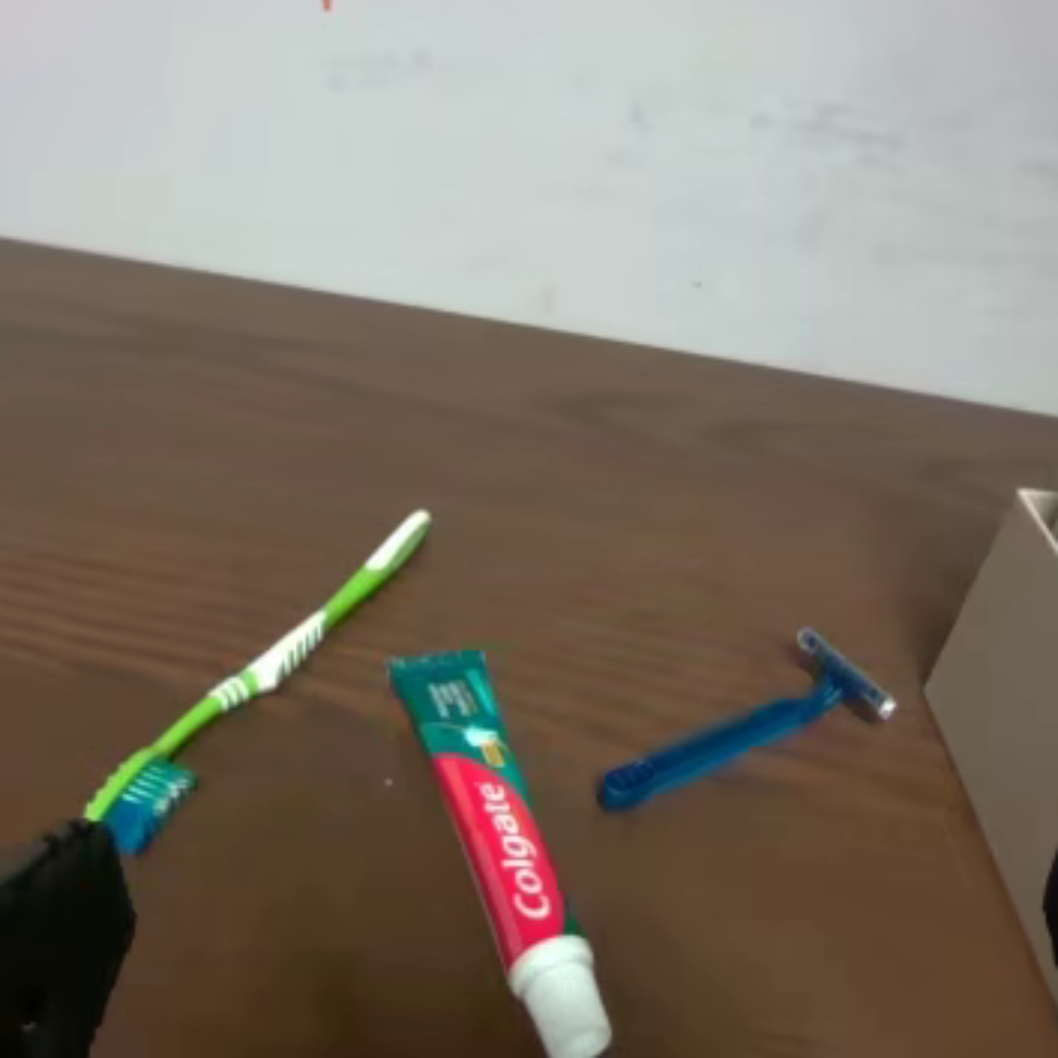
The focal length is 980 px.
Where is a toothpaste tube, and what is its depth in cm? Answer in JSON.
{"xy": [442, 681], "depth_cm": 32.4}
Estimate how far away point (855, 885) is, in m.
0.292
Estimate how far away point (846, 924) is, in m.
0.281
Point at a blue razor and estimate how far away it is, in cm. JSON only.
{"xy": [693, 756], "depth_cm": 31.5}
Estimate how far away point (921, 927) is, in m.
0.283
